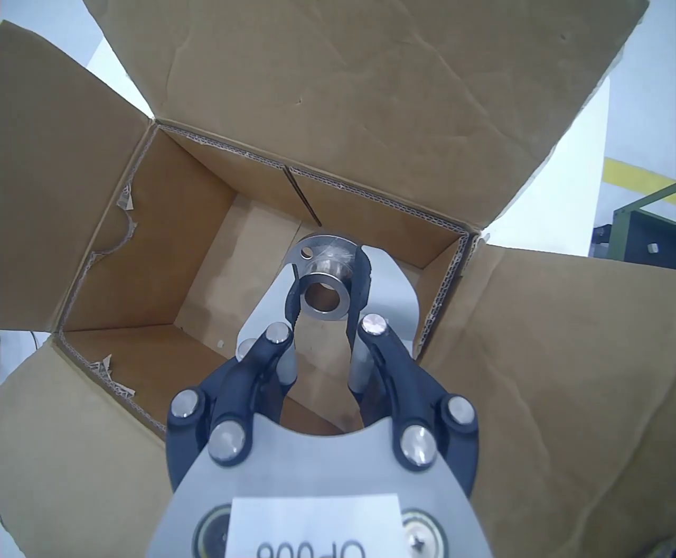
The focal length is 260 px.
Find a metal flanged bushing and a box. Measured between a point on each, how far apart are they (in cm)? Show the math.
Metal flanged bushing: pixel (329, 250), depth ~ 13.8 cm
Box: pixel (393, 127), depth ~ 13.5 cm
Gap across the image ~ 7.6 cm
Depth gap = 13.8 - 13.5 = 0.3 cm
Total distance = sqrt(gap across the image**2 + depth gap**2) = sqrt(7.6**2 + 0.3**2) = 7.6 cm
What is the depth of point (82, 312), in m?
0.250
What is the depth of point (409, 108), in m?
0.122
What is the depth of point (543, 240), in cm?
29.4
